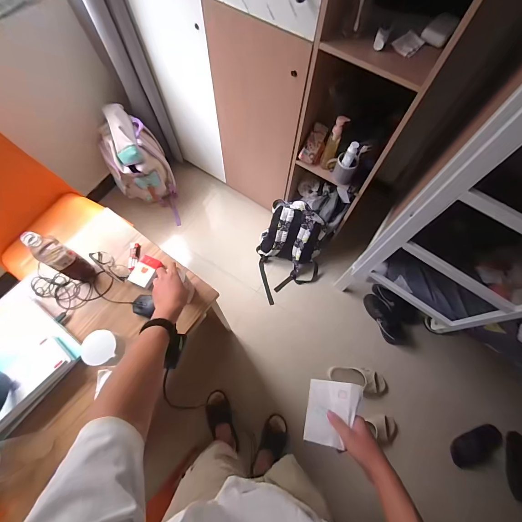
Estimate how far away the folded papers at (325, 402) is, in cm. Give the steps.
Edges: (337, 381), (328, 446)
Real size ≈ 13.8 cm
Apparent size = √((337 - 328)² + (446 - 381)²) = 66 px
Focal length ≈ 270 px
Distance from the camera = focal length · real size / apparent size = 270 · 13.8 / 66 = 56.5 cm
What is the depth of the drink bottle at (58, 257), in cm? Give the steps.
Edges: (20, 236), (96, 276)
Real size ≈ 22.6 cm
Apparent size = √((96 - 20)² + (276 - 236)²) = 86 px
Distance from the camera = focal length · real size / apparent size = 270 · 22.6 / 86 = 71.0 cm
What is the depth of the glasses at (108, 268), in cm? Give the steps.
Edges: (90, 253), (123, 281)
Real size ≈ 13.2 cm
Apparent size = √((123 - 90)² + (281 - 253)²) = 43 px
Distance from the camera = focal length · real size / apparent size = 270 · 13.2 / 43 = 82.9 cm
